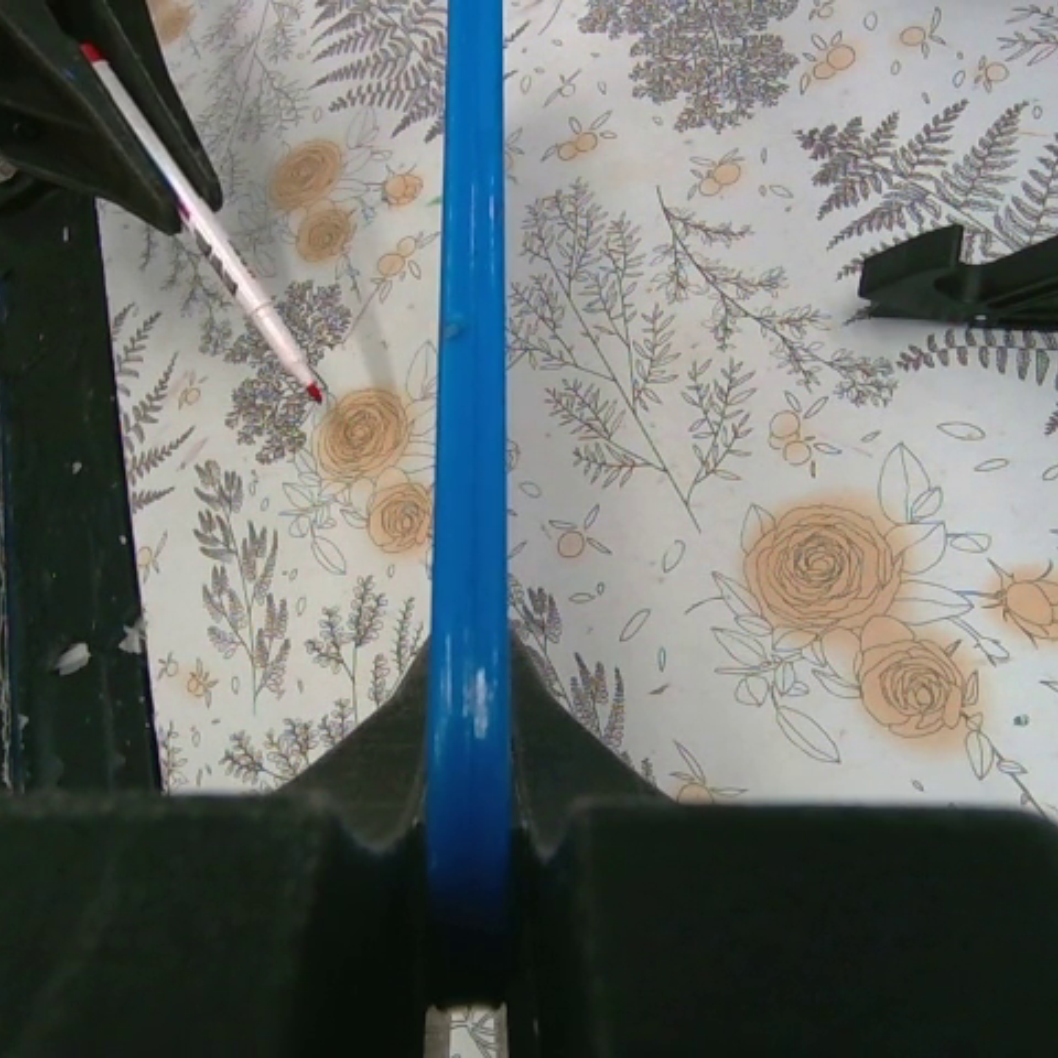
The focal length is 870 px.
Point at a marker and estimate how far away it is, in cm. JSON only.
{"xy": [199, 219], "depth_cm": 27.8}
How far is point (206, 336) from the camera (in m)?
0.380
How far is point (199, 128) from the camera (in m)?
0.436
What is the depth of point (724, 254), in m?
0.300
